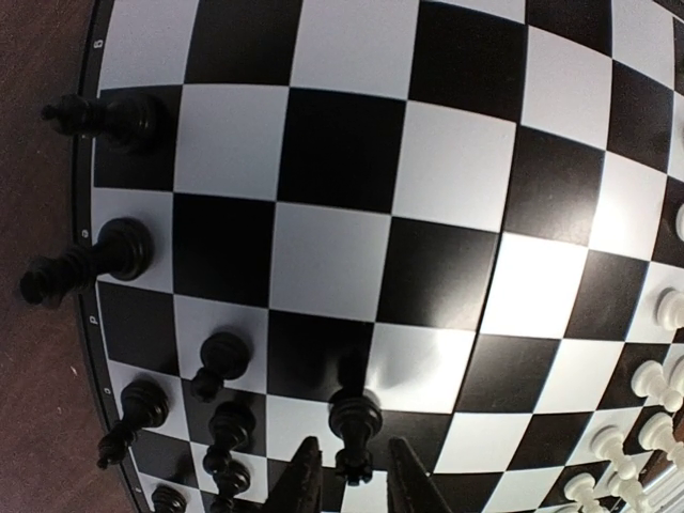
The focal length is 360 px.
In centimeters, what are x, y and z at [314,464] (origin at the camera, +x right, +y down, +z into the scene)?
(-0.9, 4.9, 8.1)

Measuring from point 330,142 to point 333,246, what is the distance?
2.8 cm

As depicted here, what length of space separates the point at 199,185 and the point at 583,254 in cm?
11.8

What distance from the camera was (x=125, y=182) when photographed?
0.308ft

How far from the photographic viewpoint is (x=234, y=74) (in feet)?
0.28

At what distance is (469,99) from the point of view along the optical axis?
3.44 inches

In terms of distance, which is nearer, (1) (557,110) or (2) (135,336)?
(1) (557,110)

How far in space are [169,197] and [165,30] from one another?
5.2 centimetres

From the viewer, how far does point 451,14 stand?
8.1 centimetres

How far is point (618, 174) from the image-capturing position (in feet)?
0.30

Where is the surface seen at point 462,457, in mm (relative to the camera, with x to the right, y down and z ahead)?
(43, 73, 121)

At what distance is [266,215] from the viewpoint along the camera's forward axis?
9.7 cm

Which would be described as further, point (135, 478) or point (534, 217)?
point (135, 478)

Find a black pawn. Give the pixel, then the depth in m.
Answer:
(355, 417), 0.106 m

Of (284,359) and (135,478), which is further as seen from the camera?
(135,478)

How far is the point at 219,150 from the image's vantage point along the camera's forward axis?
0.301ft

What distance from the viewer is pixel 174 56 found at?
0.08 metres

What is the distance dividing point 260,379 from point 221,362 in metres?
0.02
